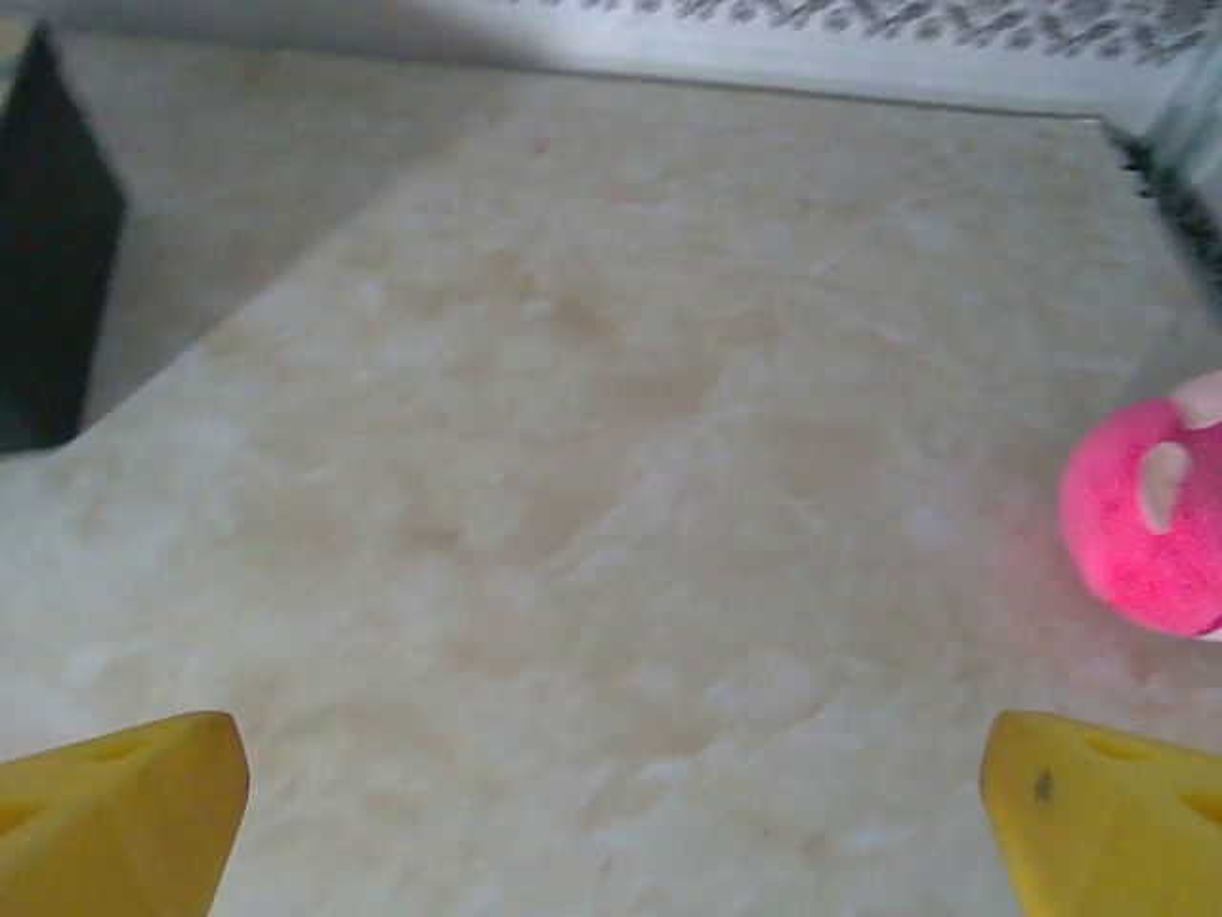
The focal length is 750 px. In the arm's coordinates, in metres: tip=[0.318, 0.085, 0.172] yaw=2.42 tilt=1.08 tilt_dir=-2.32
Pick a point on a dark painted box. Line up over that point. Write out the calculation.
Dark painted box: at (62, 199)
Spot straight below the gripper: (584, 899)
Error right in the image ≈ -0.226 m
Error up in the image ≈ 0.248 m
Image right, in the arm's axes = (cos(yaw), sin(yaw)) = (cos(2.42), sin(2.42)) = (-0.751, 0.661)
Image up, in the arm's axes = (-sin(yaw), cos(yaw)) = (-0.661, -0.751)
Move = error right * image right + error up * image up = -0.226 * (-0.751, 0.661) + 0.248 * (-0.661, -0.751) = (0.006, -0.336) m
Target = tip + move = (0.318, 0.085) + (0.006, -0.336) = (0.324, -0.251) m
Length of the move = sqrt(0.006^2 + (-0.336)^2) = 0.336 m
Already lined up (within 0.02 m)? 0.336 >= 0.02, so no
